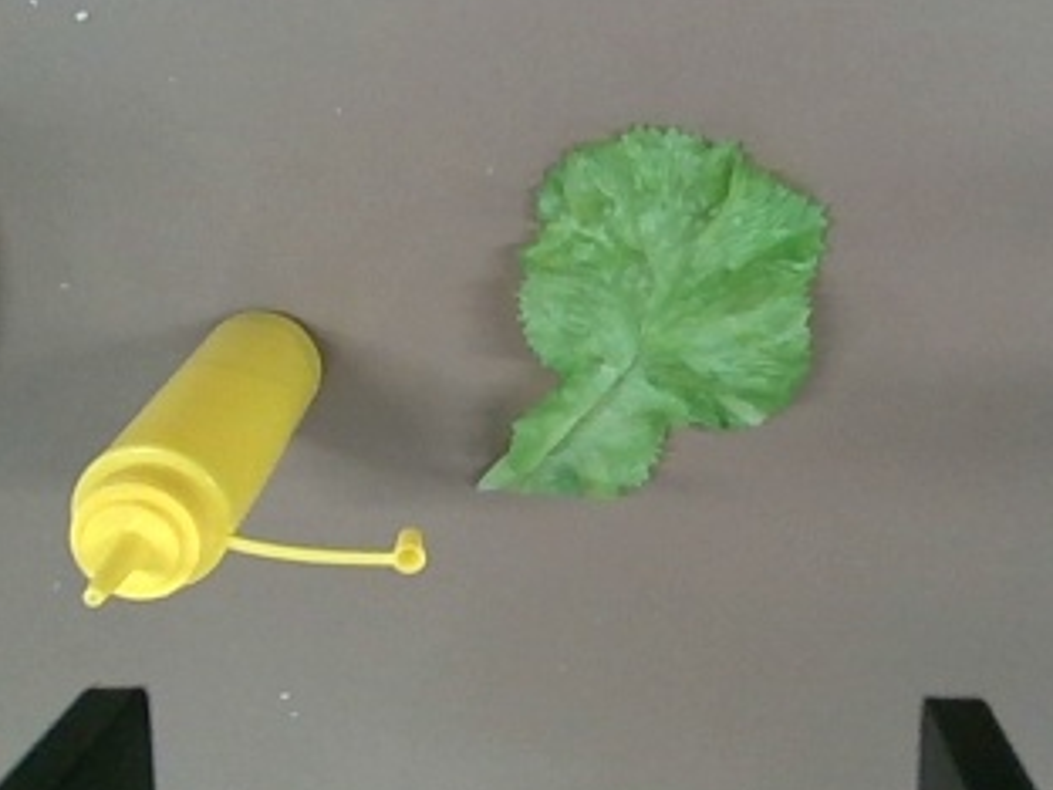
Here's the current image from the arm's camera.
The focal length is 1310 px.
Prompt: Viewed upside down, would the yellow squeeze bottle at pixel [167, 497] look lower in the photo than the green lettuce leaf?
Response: no

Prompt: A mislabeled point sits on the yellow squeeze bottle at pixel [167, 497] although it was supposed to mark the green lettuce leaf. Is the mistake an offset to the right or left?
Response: left

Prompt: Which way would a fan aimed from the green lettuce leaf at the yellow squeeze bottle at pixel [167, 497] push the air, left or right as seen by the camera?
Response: left

